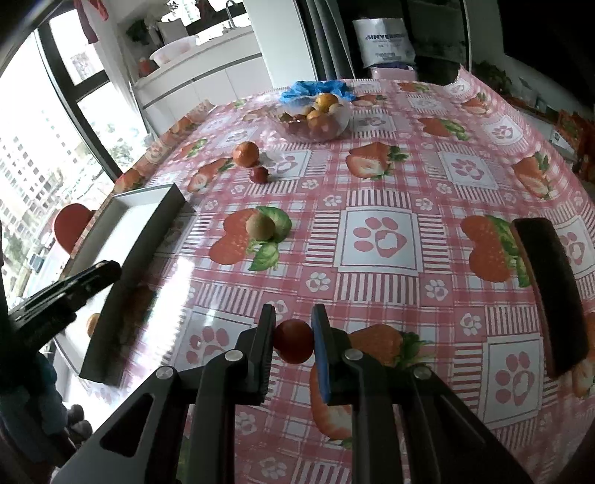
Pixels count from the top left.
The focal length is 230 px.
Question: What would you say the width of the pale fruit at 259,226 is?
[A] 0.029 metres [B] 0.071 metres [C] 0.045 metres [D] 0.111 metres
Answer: A

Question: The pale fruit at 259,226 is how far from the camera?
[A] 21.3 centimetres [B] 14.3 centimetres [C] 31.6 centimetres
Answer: A

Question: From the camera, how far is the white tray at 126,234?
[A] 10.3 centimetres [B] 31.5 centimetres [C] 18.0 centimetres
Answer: B

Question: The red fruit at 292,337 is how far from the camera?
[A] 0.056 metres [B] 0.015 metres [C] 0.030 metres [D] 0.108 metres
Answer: D

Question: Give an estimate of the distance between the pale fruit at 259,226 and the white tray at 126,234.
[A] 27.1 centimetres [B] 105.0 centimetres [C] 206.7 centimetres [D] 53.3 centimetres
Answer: A

